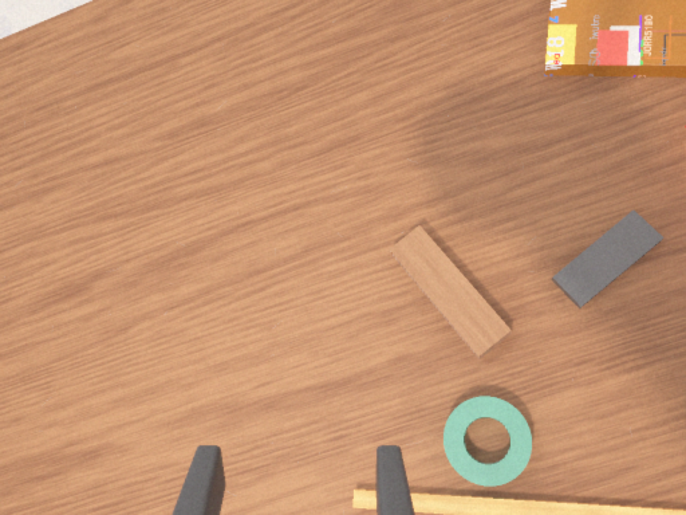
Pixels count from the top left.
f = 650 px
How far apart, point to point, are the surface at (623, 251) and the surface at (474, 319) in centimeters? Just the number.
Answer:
11.9
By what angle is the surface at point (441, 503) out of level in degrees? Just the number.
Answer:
1
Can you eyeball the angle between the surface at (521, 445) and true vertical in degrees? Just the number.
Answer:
90
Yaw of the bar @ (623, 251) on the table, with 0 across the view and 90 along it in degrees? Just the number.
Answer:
38
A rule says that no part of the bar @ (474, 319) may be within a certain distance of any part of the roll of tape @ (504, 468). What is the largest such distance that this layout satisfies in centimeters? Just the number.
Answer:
2.8
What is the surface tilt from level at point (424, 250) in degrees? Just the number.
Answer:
0
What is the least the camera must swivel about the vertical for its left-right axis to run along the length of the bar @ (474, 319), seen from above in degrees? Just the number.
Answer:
53
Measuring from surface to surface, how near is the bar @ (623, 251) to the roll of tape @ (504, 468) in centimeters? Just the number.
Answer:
8.7
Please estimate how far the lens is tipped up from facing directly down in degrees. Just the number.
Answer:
20
